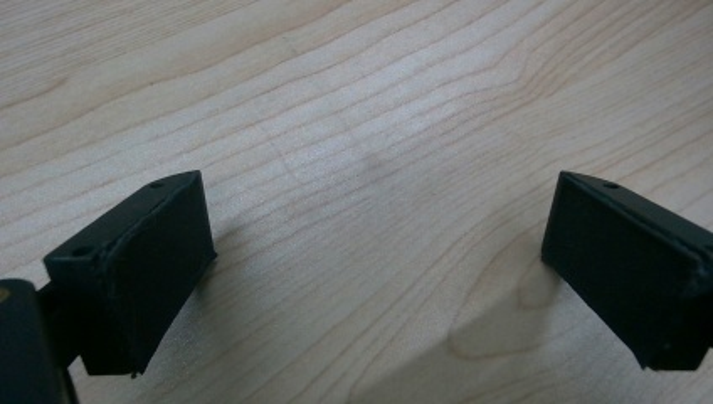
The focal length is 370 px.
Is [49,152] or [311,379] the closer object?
[311,379]

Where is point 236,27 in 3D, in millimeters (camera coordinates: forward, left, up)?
(126, 42, 61)

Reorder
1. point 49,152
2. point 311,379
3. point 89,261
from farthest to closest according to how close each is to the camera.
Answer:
point 49,152 → point 311,379 → point 89,261

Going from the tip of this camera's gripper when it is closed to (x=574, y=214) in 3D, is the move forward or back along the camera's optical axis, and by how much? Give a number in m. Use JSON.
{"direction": "back", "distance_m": 0.029}

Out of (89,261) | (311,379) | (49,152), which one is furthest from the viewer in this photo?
(49,152)

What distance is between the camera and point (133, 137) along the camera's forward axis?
0.360 ft

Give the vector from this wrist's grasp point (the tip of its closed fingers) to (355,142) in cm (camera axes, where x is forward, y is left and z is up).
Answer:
(0.3, 0.5, 1.3)

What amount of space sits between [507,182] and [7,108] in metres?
0.154

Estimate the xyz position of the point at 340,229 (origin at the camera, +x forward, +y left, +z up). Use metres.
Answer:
(0.100, 0.004, -0.007)

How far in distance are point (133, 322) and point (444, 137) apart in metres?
0.091

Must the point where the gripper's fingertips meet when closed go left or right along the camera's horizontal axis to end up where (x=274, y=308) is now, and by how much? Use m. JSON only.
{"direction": "left", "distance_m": 0.025}

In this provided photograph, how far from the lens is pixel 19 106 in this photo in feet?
0.370

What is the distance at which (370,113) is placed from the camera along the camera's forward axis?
0.375ft

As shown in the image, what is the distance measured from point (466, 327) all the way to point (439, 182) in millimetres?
40

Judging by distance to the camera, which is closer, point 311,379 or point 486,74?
point 311,379

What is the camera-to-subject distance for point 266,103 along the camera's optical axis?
0.377 ft

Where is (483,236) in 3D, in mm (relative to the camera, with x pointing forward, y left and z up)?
(100, -35, -9)

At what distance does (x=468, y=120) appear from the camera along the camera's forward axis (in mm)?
114

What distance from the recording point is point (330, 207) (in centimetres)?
10.2

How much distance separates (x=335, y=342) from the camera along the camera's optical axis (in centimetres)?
8.9

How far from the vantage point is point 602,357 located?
3.47 inches

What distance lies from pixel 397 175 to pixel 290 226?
3.4 centimetres

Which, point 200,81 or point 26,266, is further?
point 200,81

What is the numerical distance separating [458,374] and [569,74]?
10.2 centimetres

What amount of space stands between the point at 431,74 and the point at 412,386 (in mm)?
93

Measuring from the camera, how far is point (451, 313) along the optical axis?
9.2cm

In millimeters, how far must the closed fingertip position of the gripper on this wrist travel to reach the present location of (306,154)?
22
